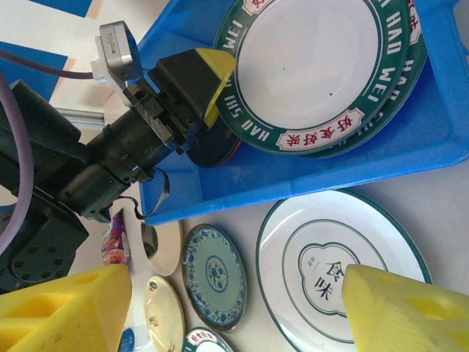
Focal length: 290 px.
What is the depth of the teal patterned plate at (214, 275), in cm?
39.7
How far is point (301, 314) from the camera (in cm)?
30.9
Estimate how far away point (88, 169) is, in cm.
24.8
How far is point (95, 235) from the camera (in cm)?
77.3
